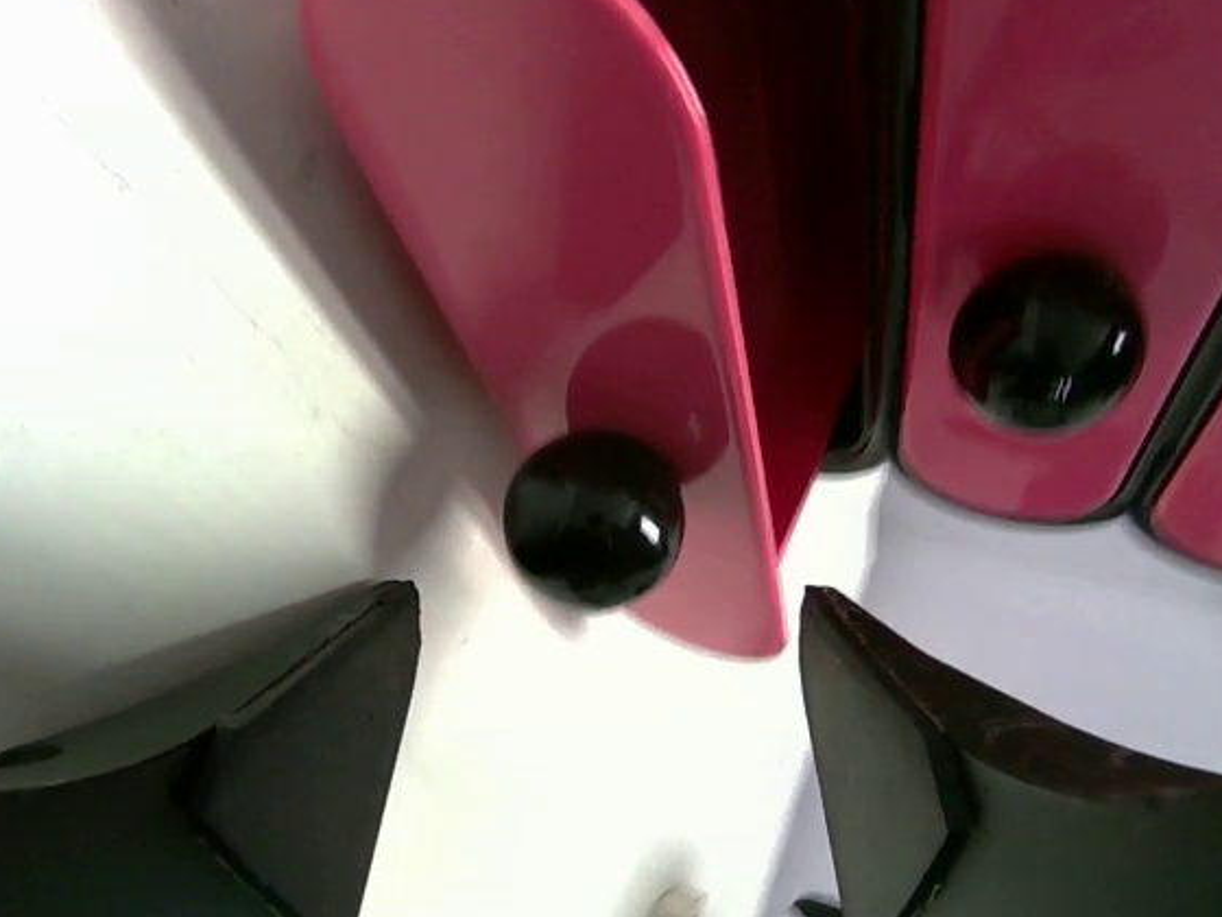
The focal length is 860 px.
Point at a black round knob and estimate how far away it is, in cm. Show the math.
Position in the image: (592, 509)
Endpoints: (502, 520), (684, 520)
Size in the image = 684 - 502 = 182 px
Physical size ≈ 2.9 cm
Depth = focal length * physical size / size in the image = 860 * 2.9 / 182 = 13.7 cm
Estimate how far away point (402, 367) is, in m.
0.141
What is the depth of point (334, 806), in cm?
11.0
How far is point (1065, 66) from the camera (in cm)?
11.4
